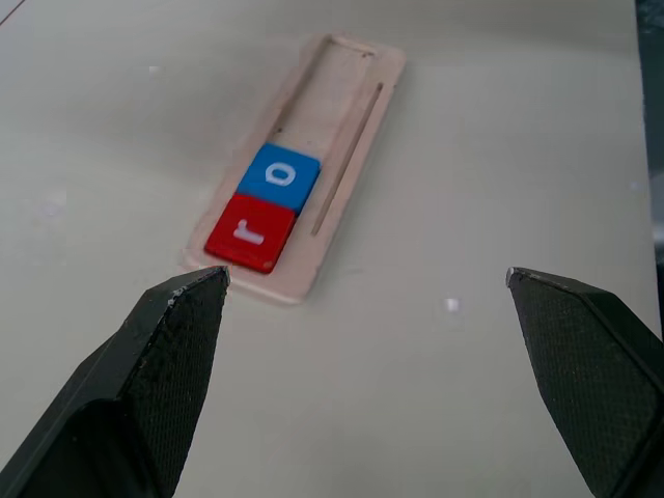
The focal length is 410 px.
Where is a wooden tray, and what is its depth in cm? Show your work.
Location: (326, 113)
Edges: (247, 140), (354, 186)
Size in the image = sqrt((354 - 247)^2 + (186 - 140)^2) = 116 px
Actual size ≈ 5.8 cm
Depth = focal length * actual size / size in the image = 410 * 5.8 / 116 = 20.5 cm
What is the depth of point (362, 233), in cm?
19.1
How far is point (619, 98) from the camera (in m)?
0.24
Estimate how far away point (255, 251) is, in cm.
17.8
